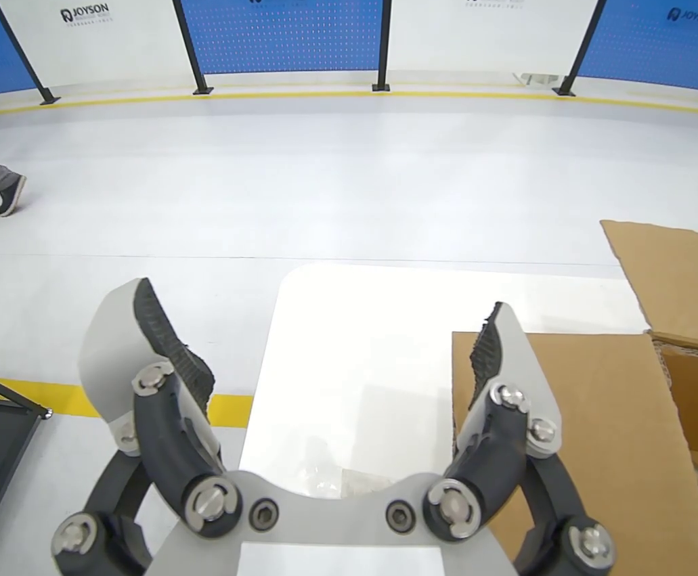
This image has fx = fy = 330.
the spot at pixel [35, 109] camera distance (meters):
2.33
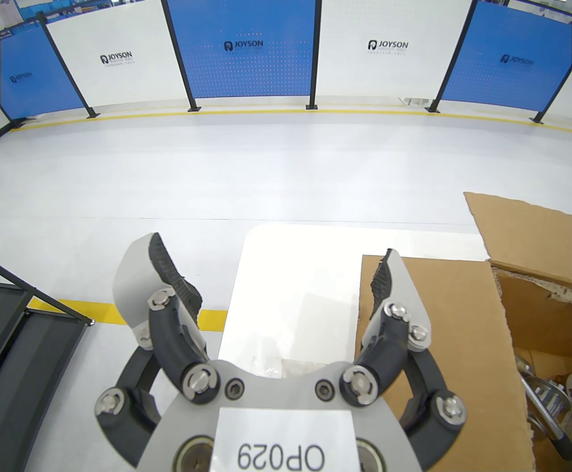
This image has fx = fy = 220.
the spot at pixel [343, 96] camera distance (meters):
2.41
